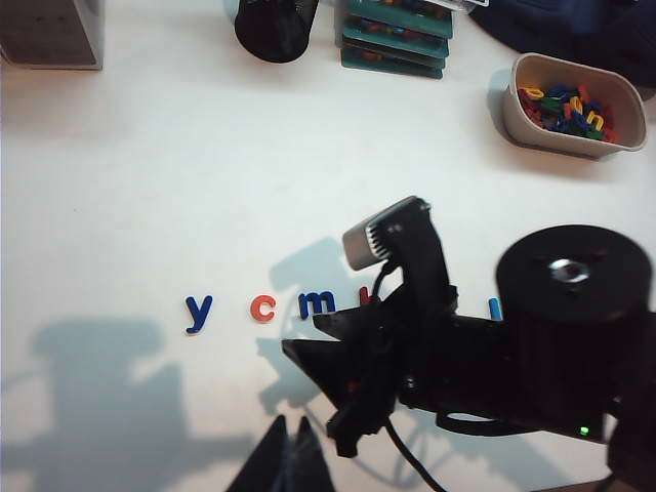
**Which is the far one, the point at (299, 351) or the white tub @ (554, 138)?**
The white tub @ (554, 138).

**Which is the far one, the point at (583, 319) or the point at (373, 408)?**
The point at (373, 408).

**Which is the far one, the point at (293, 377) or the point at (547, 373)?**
The point at (293, 377).

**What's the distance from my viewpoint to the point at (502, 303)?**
Approx. 21.7cm.

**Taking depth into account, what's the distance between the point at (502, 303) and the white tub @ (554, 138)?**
Approx. 40.3cm.

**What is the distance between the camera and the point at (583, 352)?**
Approx. 19.2cm.

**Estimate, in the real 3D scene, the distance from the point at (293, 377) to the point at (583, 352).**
Approx. 27.6cm.

